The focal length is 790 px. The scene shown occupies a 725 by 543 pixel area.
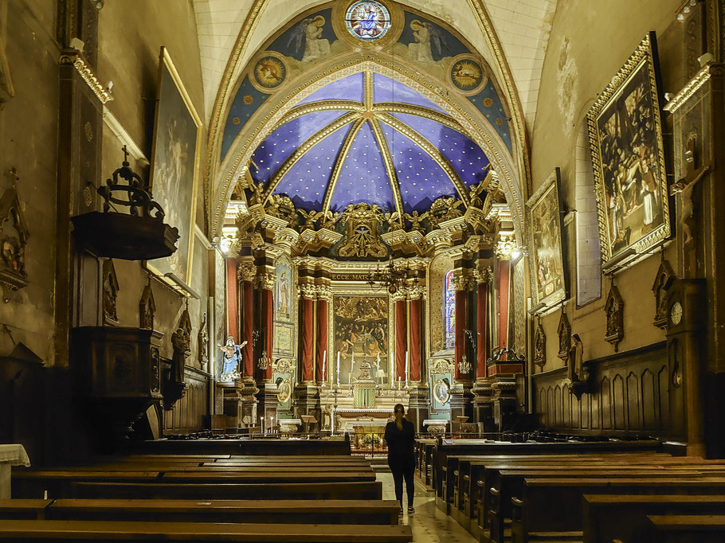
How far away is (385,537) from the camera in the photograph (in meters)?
2.90

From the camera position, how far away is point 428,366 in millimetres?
24156

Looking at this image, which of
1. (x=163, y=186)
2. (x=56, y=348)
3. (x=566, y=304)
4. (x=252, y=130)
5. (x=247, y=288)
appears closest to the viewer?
(x=56, y=348)

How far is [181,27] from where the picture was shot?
46.3ft

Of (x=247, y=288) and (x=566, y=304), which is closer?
(x=566, y=304)

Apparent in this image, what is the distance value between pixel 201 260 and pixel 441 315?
1058 centimetres

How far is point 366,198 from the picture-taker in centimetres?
2508

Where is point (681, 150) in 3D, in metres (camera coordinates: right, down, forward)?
(3.77, -1.42, 9.27)

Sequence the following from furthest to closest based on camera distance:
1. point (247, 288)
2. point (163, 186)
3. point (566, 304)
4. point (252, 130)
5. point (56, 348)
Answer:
point (247, 288), point (252, 130), point (566, 304), point (163, 186), point (56, 348)

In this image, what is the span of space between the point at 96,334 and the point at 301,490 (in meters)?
4.03

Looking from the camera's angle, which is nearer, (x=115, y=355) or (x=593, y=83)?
(x=115, y=355)

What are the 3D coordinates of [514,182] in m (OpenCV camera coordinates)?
(3.32, -1.94, 17.19)

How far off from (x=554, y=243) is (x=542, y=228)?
989mm

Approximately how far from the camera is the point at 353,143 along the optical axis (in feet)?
76.1

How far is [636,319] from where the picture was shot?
10.6 m

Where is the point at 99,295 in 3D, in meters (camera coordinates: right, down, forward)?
(-2.94, 0.27, 8.79)

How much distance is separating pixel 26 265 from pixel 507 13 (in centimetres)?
1178

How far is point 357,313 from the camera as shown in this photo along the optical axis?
25.1 m

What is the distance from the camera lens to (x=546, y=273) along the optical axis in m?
15.0

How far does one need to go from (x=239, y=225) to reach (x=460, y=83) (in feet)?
23.4

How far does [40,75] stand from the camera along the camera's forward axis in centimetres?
755

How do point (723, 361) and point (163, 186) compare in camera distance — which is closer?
point (723, 361)

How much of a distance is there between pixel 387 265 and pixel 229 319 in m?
6.24
